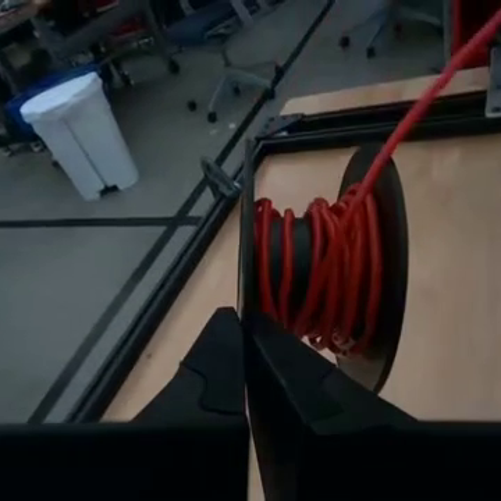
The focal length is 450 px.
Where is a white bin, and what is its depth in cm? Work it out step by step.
Location: (68, 113)
Opposite edges: (57, 87), (100, 195)
Size in the image = √((100 - 57)² + (195 - 87)²) = 116 px
Real size ≈ 62.6 cm
Distance from the camera = focal length · real size / size in the image = 450 · 62.6 / 116 = 242.8 cm
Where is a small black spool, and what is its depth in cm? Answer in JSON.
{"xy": [368, 368], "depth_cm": 12.2}
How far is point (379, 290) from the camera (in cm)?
11.8
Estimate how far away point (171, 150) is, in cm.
275.9
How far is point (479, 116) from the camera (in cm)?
51.5
